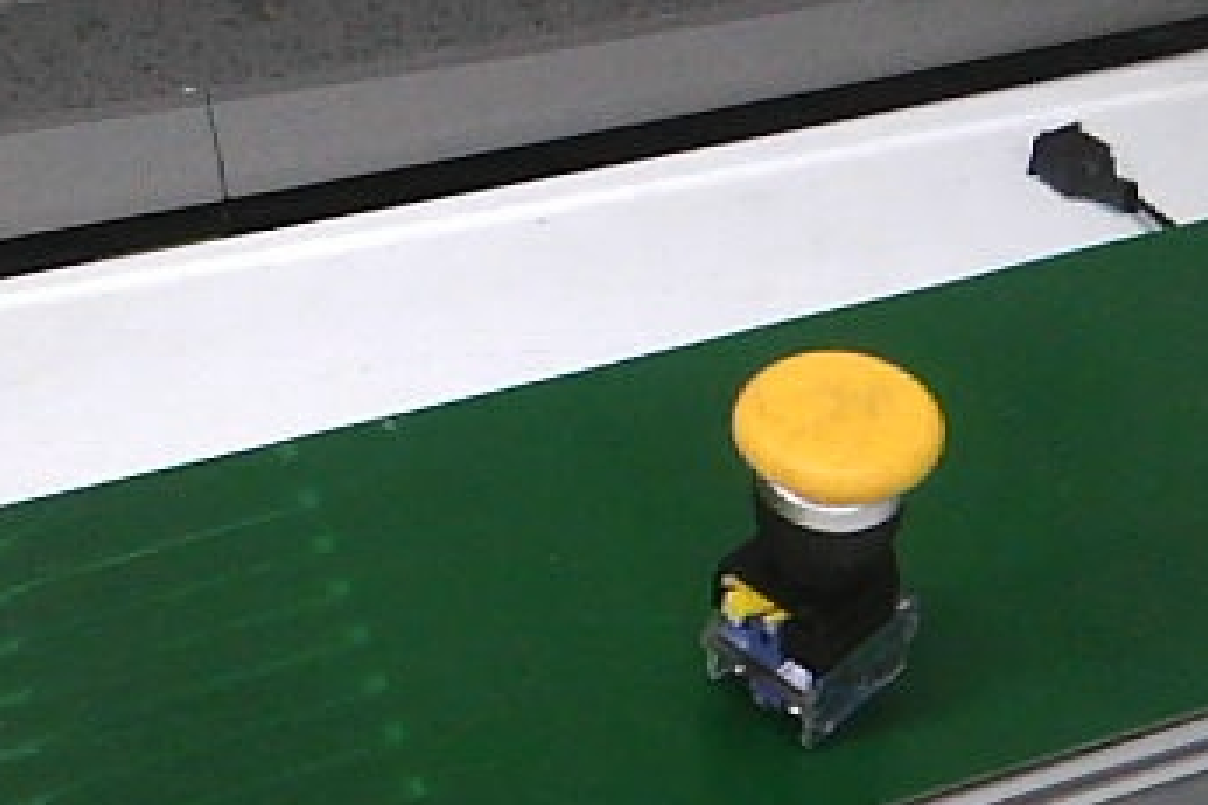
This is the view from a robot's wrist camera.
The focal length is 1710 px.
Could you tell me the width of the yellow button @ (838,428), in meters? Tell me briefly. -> 0.036m, roughly.
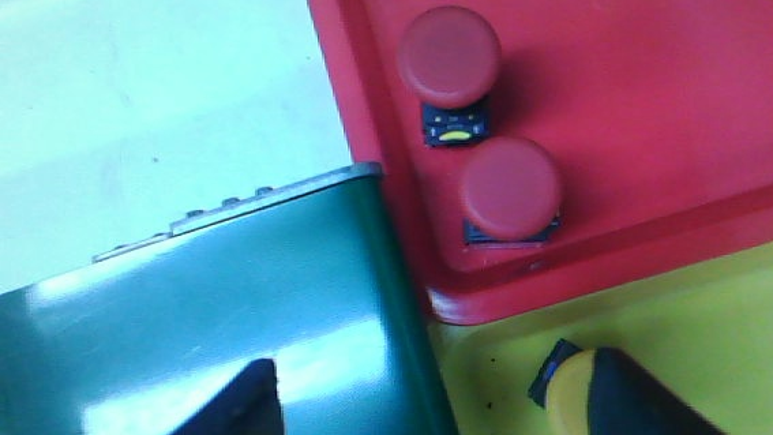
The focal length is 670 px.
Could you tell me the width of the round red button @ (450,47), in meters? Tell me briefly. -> 0.037m, roughly.
